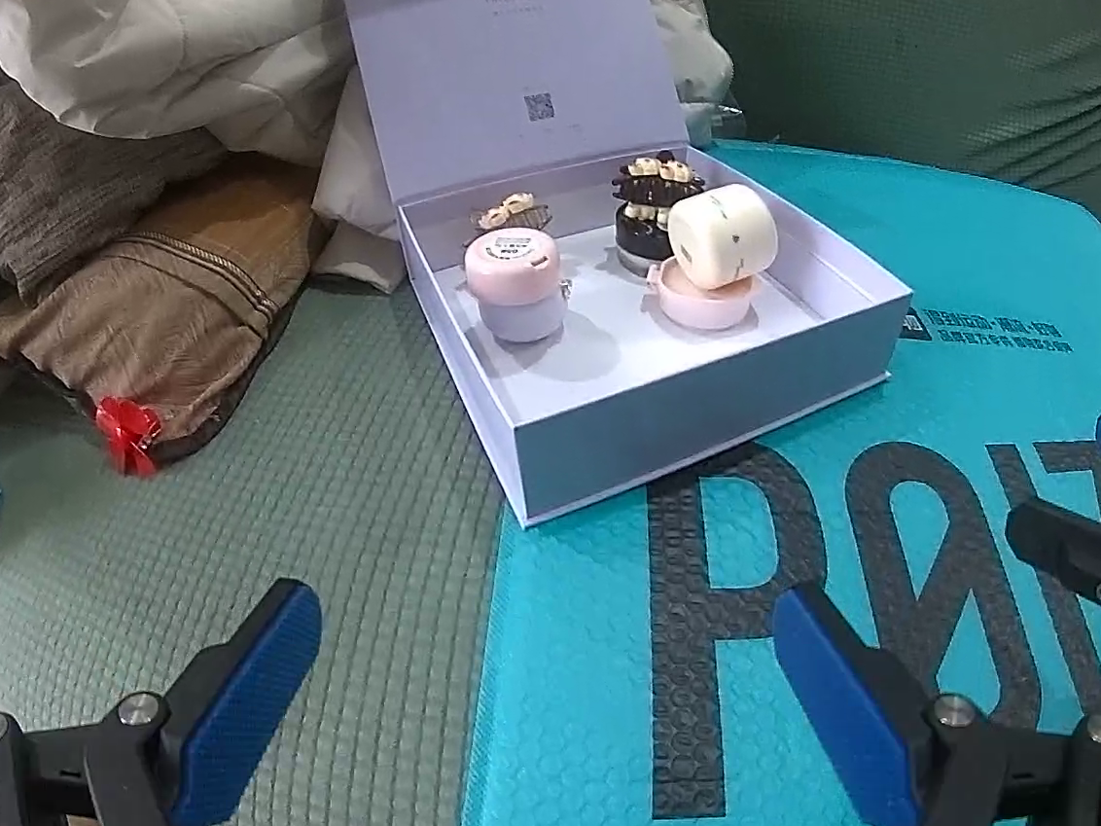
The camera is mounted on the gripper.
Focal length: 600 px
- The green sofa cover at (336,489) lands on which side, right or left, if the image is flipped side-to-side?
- right
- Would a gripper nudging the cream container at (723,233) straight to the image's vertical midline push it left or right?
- left
